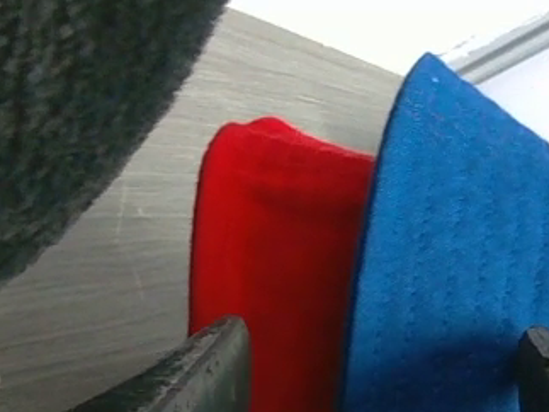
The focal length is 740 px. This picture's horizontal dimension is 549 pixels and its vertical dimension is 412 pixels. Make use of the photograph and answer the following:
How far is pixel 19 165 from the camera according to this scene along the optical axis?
7.9cm

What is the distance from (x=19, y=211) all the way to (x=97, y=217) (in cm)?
24.7

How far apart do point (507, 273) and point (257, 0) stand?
0.422m

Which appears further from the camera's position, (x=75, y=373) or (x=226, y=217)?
(x=75, y=373)

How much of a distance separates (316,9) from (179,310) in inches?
12.75

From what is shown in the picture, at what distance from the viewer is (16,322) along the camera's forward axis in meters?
0.277

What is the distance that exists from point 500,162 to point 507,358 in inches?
1.77

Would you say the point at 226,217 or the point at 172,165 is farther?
the point at 172,165

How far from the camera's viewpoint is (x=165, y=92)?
8.9 cm

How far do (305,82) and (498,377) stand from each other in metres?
0.415

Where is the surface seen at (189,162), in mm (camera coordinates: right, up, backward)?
(-42, 22, -392)

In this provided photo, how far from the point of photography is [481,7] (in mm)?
696

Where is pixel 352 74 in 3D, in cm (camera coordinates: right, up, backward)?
(6.6, 10.8, -61.0)

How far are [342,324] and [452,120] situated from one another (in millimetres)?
52

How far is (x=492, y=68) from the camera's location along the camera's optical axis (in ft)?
2.657

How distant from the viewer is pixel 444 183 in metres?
0.153

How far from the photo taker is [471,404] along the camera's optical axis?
0.460 feet

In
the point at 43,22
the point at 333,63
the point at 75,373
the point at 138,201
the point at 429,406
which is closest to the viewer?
the point at 43,22

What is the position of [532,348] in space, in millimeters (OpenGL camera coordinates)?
(45, -25, -122)

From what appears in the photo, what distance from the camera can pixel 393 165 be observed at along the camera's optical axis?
0.146 meters

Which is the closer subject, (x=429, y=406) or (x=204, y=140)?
(x=429, y=406)

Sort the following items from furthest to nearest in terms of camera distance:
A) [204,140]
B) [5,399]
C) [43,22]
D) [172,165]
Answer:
[204,140] > [172,165] > [5,399] > [43,22]

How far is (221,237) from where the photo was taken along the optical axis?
16.7 cm
